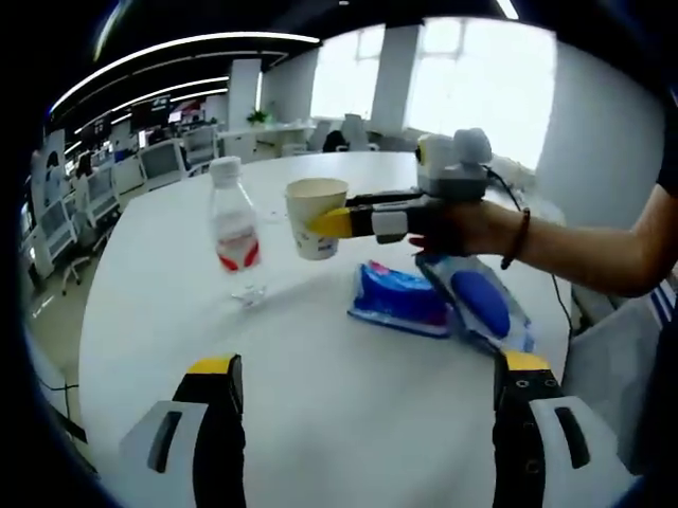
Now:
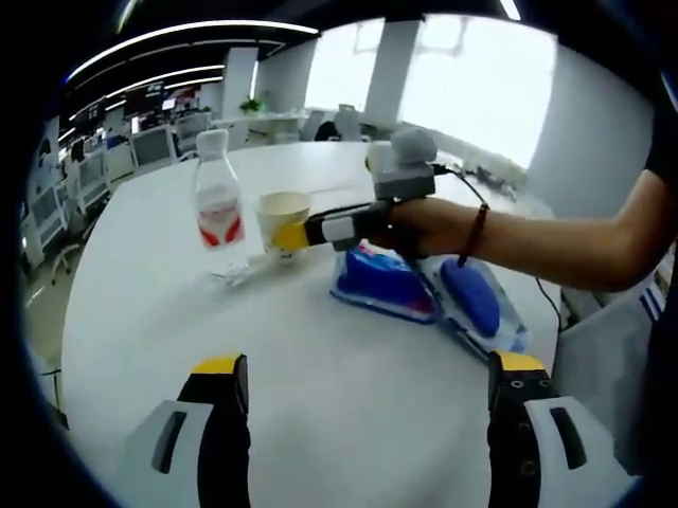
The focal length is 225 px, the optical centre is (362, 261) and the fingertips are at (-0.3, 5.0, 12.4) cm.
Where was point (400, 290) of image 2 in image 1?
[416, 306]
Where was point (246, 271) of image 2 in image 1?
[264, 293]
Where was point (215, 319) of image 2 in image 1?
[235, 339]
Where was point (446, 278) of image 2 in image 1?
[459, 292]
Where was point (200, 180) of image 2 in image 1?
[216, 206]
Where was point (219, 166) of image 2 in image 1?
[234, 193]
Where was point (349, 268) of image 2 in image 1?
[365, 289]
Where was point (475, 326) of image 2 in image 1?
[488, 328]
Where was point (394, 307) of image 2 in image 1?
[410, 324]
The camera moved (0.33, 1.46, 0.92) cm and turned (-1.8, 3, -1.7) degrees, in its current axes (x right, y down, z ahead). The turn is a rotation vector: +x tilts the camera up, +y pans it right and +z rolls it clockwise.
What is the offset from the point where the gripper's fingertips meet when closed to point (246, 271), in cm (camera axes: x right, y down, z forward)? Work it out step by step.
Match in image 1: (264, 293)
Lens distortion: too large to triangulate
Depth ≈ 26.6 cm
Right of the camera ≈ -15.1 cm
Down from the camera ≈ 1.3 cm
Offset = (right, down, depth) - fingertips = (-15.1, 1.3, 26.6) - (-0.3, 5.0, 12.4) = (-14.8, -3.7, 14.2) cm
If I closed now, would that point be between the fingertips? no
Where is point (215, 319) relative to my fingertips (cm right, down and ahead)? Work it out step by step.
Match in image 1: (235, 339)
Lens distortion: too large to triangulate
Depth ≈ 20.1 cm
Right of the camera ≈ -16.0 cm
Down from the camera ≈ 6.3 cm
Offset = (right, down, depth) - fingertips = (-16.0, 6.3, 20.1) - (-0.3, 5.0, 12.4) = (-15.7, 1.3, 7.7) cm
If I closed now, would that point be between the fingertips? no
